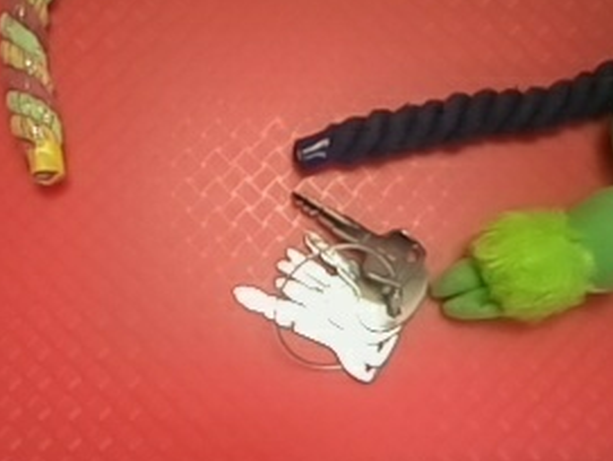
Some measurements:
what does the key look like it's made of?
It looks like it's made of metal.
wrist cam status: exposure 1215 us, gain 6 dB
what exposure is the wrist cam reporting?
The wrist cam is reporting an exposure of 1215 us.
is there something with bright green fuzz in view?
Yes, there's a bright green fuzzy thing on the right side.
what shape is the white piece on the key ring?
a hand with a finger extended
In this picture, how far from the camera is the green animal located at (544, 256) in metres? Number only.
0.259
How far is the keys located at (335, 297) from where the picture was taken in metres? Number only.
0.284
